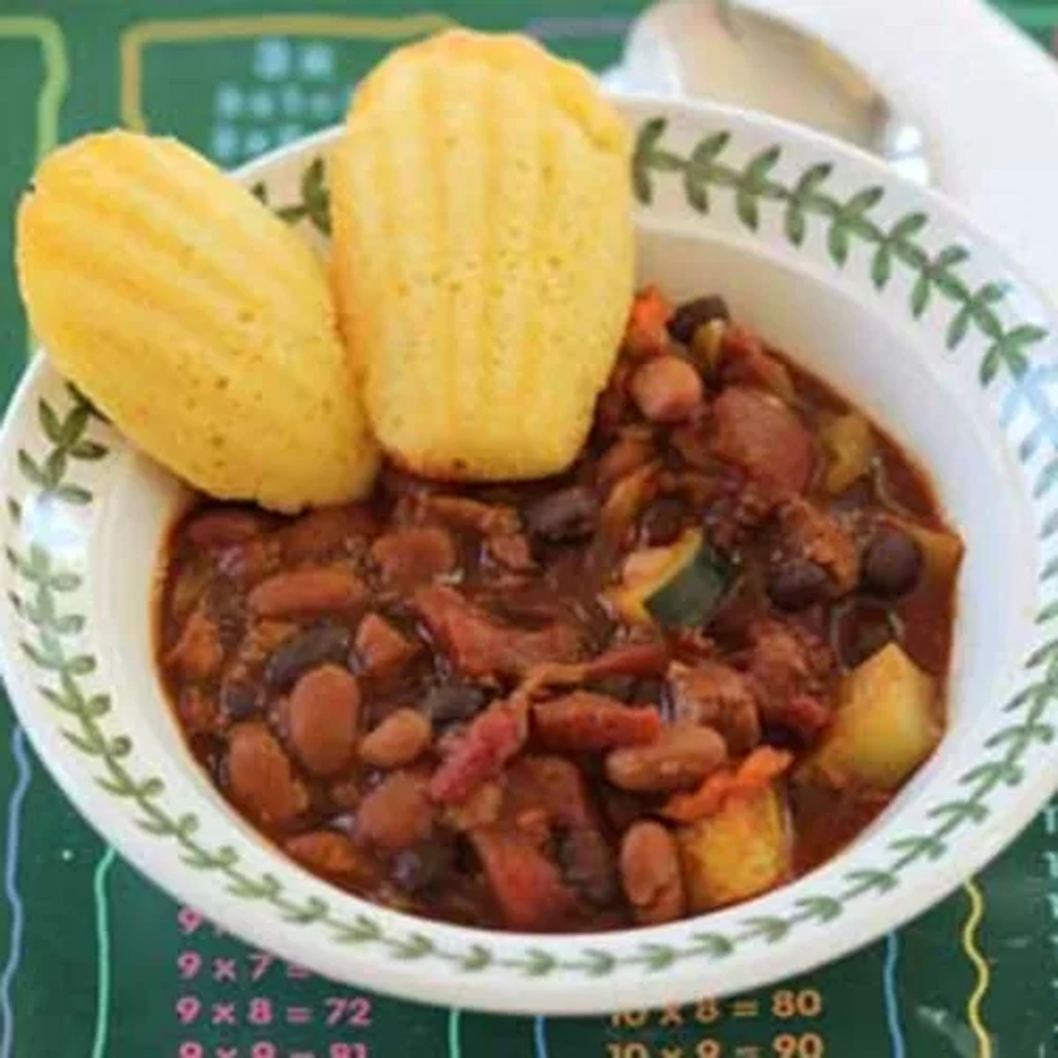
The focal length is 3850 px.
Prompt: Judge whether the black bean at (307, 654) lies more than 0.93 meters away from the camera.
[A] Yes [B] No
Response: [B]

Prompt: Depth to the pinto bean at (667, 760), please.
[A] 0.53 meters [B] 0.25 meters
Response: [A]

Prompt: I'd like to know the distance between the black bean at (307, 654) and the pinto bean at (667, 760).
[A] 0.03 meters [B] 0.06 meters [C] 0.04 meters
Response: [B]

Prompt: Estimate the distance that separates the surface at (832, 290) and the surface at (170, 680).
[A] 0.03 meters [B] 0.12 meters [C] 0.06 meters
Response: [B]

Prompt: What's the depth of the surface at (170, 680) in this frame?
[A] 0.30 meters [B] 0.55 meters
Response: [B]

